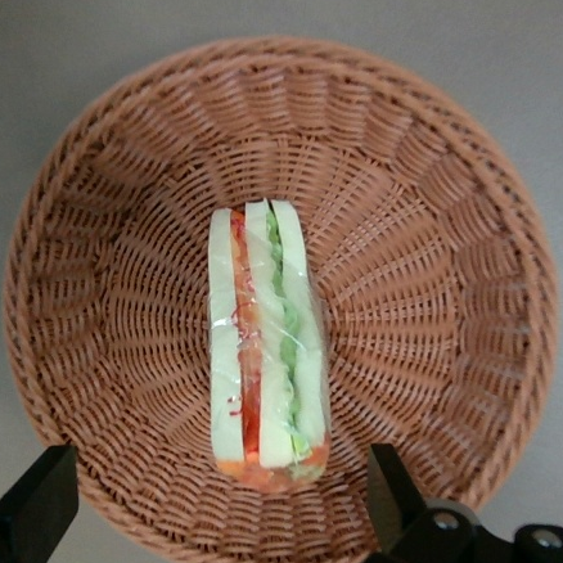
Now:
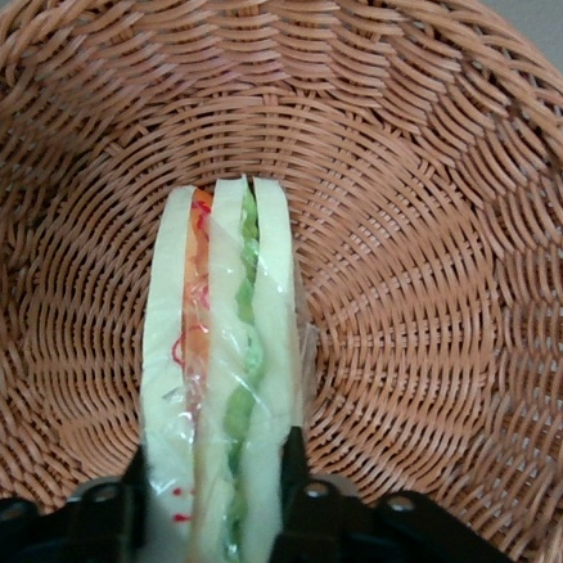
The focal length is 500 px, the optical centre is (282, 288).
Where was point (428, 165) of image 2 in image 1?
[399, 185]
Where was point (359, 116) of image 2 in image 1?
[347, 152]
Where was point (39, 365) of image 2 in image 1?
[116, 344]
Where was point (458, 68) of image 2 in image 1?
[410, 121]
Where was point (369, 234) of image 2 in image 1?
[358, 237]
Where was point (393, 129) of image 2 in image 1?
[373, 160]
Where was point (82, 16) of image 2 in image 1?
[154, 97]
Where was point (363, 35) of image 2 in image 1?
[344, 101]
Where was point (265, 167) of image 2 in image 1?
[280, 191]
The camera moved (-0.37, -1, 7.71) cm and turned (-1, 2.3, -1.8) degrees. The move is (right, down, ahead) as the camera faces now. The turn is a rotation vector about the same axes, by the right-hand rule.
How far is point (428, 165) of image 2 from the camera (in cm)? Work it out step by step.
In image 1: (399, 185)
Lens distortion: small
Without the rotation = (399, 185) rotated by (1, -2.3, 1.8) degrees = (382, 180)
Parallax in x = 382 − 428 = -46 px
Pixels from centre = 382 − 282 = 100 px
Depth = (focal length × move right − pixels from centre × move ahead) ÷ parallax = (500 × (-0.37) − 100 × 7.71) ÷ (-46) = (-185 − 771) ÷ (-46) = -956 ÷ (-46) = 20.8 cm
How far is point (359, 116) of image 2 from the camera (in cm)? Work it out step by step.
In image 1: (347, 152)
Lens distortion: small
Without the rotation = (347, 152) rotated by (1, -2.3, 1.8) degrees = (331, 145)
Parallax in y = 145 − 116 = 29 px
Pixels from centre = 145 − 288 = -143 px
Depth = (focal length × move down − pixels from centre × move ahead) ÷ parallax = (500 × (-1) − (-143) × 7.71) ÷ 29 = (-500 − (-1102.53)) ÷ 29 = 602.53 ÷ 29 = 20.8 cm
